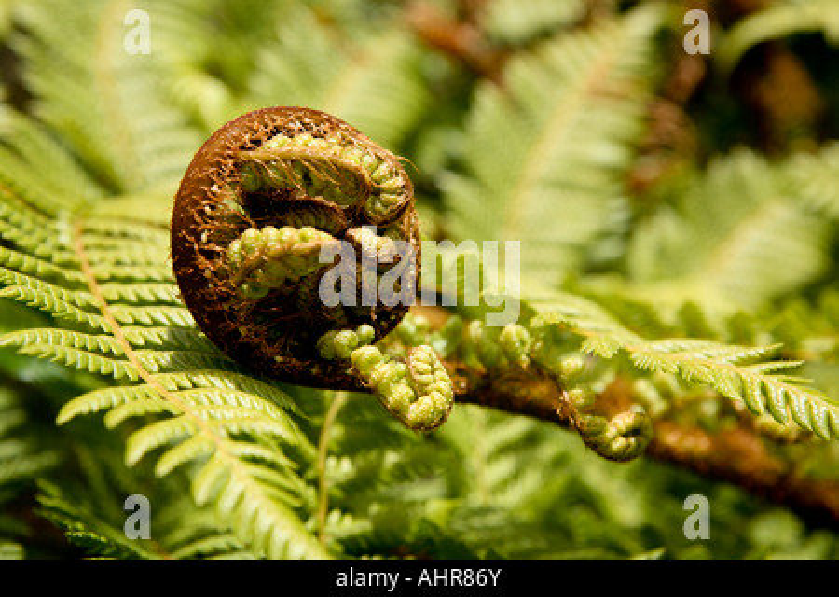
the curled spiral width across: 4.6 centimetres.
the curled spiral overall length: 6.6 centimetres.
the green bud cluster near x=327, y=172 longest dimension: 3.1 centimetres.
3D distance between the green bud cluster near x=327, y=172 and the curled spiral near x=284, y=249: 1.7 centimetres.
